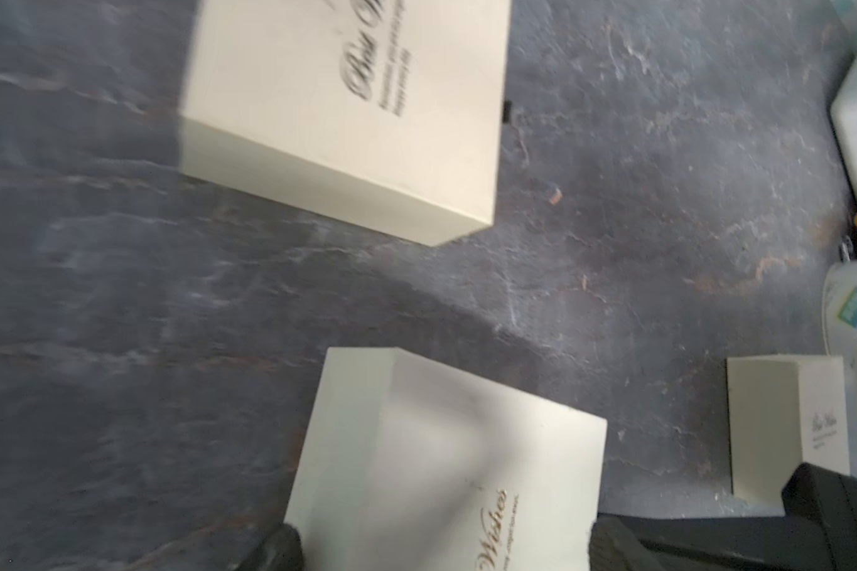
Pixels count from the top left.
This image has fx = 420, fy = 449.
<question>up/down in my cam frame to face the box located at 424,467</question>
<answer>Up.</answer>
<question>From the tips of the fingers, how far forward along the approach axis is the box located at 424,467?</question>
<answer>Around 0.009 m.</answer>
<question>Could you work out how far sideways the hand has to go to line up with the box located at 424,467?</question>
<answer>Left 0.004 m.</answer>
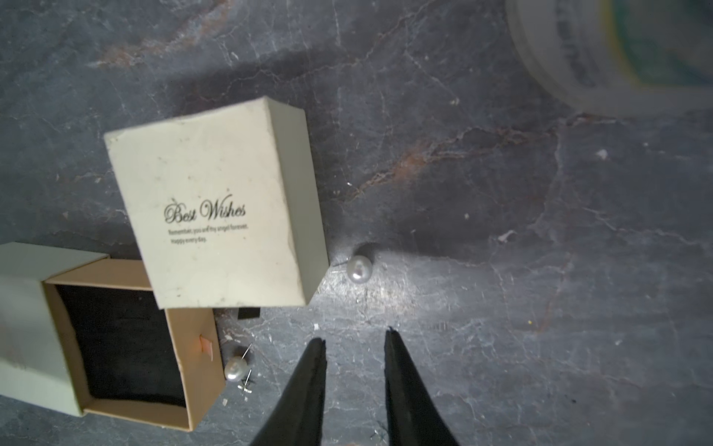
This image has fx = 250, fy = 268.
<question>up/down in my cam frame to face the closed beige box located at 220,208</question>
<answer>Up.</answer>
<question>From the tips of the fingers, how far forward along the approach axis is the drawer located at 116,340?</question>
<answer>Around 0.046 m.</answer>
<question>Could you work out how far sideways the hand has to go to line up with the drawer located at 116,340?</question>
<answer>Left 0.151 m.</answer>
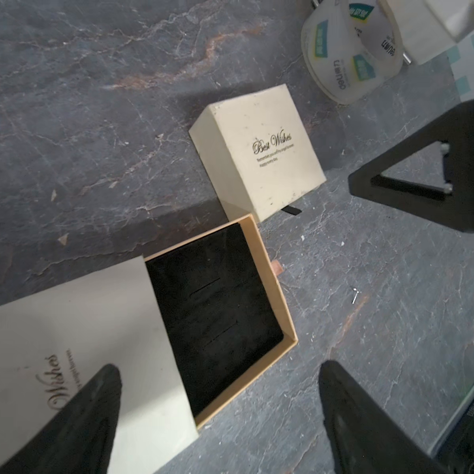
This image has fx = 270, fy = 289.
<question>up/down in my cam frame to face the white tape roll located at 352,53</question>
<answer>Up.</answer>
<question>From the tips of the fingers, how far forward along the approach axis is the white tape roll located at 352,53?</question>
<answer>Around 0.233 m.</answer>
<question>Could you work out how far sideways the hand has to go to line up with the white tape roll located at 352,53?</question>
<answer>Right 0.128 m.</answer>
